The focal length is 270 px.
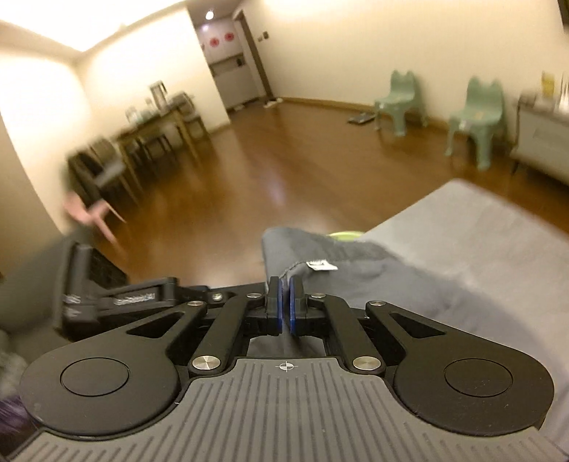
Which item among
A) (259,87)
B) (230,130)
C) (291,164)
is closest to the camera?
(291,164)

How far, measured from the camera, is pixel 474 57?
116.7 cm

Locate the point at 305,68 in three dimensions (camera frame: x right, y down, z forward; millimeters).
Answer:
(267, -2137, 3131)

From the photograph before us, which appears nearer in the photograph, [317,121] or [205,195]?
[205,195]

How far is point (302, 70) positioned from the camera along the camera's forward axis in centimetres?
321.3

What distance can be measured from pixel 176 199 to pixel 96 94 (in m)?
2.48

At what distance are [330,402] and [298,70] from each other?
3.96 m

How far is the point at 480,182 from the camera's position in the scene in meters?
1.20

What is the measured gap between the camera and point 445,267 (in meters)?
0.38

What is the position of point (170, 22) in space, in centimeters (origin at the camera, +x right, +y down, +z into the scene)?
(-173.1, -312.1, 292.6)

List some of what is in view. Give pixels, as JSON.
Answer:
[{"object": "white label", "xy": [322, 265]}]

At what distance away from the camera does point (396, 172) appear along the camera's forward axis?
1.56 meters

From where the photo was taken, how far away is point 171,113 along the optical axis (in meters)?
3.01

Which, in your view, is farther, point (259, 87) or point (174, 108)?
point (259, 87)

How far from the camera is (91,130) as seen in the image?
9.243 feet

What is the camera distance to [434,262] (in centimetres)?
40.0

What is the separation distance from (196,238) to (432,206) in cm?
149.7

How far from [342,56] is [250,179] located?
1.69 m
